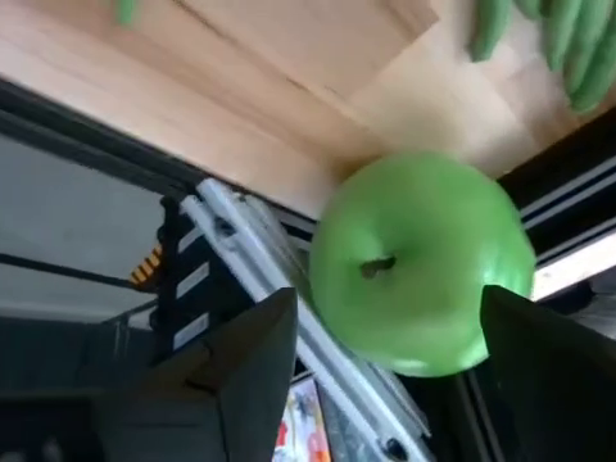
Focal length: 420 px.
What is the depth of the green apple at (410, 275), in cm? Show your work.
Real span ≈ 7.5 cm
Endpoints: (358, 353), (480, 173)
Span in the image = √((480 - 358)² + (353 - 173)²) = 217 px
Depth = focal length · real span / span in the image = 420 · 7.5 / 217 = 14.5 cm
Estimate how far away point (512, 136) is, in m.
0.17
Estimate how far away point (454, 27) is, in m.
0.13
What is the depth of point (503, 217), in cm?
13.5
